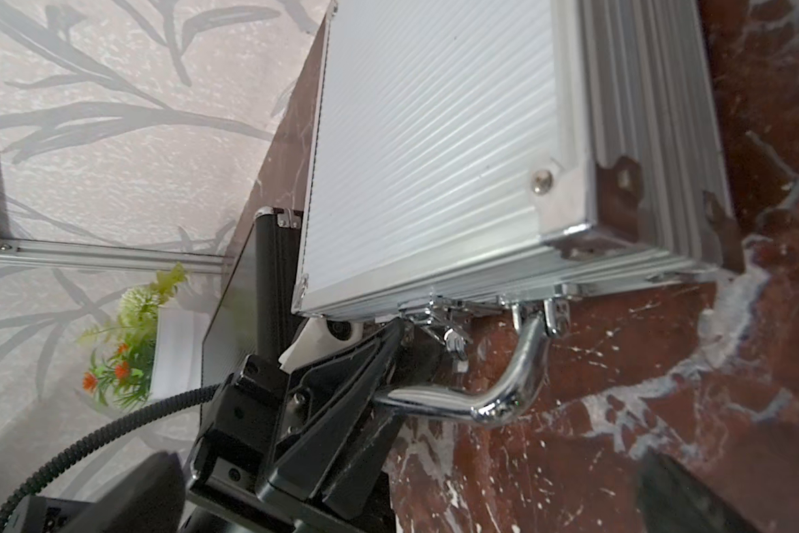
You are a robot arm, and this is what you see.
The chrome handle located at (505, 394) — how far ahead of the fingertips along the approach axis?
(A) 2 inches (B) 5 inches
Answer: A
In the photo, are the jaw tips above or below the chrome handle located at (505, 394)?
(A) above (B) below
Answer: B
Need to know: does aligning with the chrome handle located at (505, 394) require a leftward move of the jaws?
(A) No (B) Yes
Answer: A
